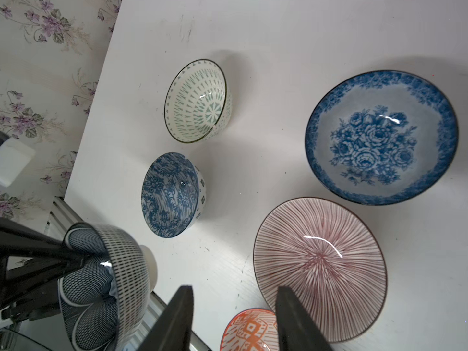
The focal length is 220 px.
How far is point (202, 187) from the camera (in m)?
0.31
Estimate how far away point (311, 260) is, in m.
0.24
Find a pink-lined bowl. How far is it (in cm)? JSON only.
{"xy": [317, 252], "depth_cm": 23.6}
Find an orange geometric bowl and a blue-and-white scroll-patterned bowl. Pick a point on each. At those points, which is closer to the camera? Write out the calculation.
Orange geometric bowl: at (250, 348), depth ≈ 26.6 cm
Blue-and-white scroll-patterned bowl: at (382, 133), depth ≈ 23.4 cm
Compare the depths: 23.4 < 26.6
Answer: blue-and-white scroll-patterned bowl
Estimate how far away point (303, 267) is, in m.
0.24
